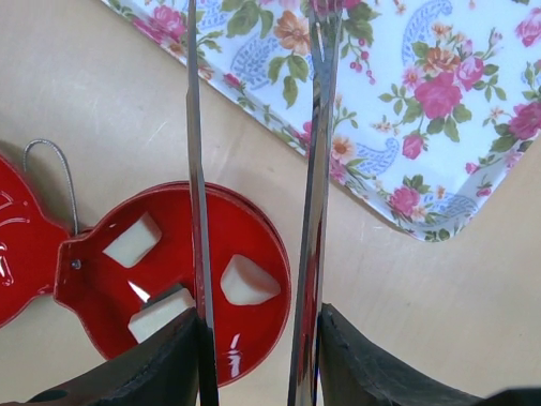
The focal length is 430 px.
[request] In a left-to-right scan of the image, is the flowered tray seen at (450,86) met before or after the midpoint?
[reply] after
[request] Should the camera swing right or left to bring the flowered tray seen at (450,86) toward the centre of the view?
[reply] right
